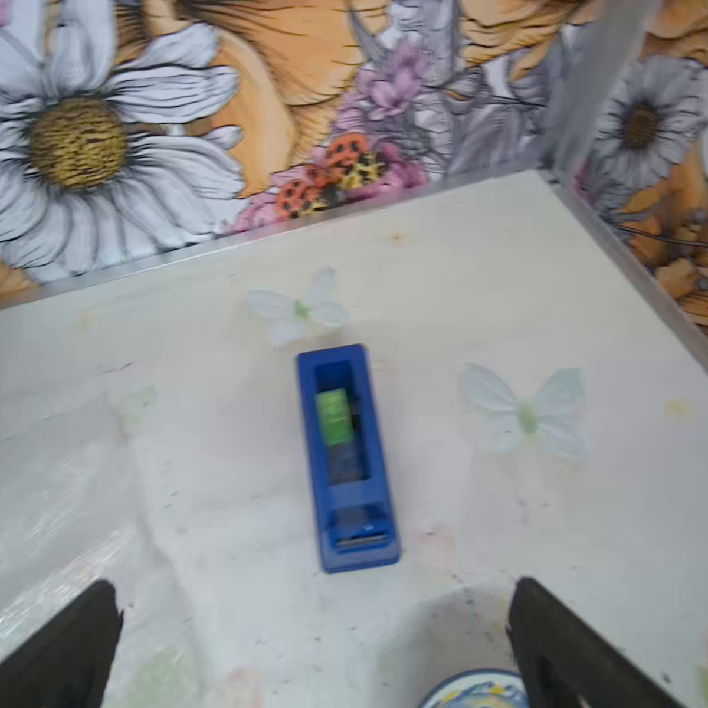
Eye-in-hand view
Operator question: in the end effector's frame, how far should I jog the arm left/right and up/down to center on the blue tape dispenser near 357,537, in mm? To center the blue tape dispenser near 357,537 on the tool axis, the gripper moves 28 mm right and 132 mm down.
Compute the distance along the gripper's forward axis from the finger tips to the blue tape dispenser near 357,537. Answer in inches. Roughly 5.2 in ahead of the tips.
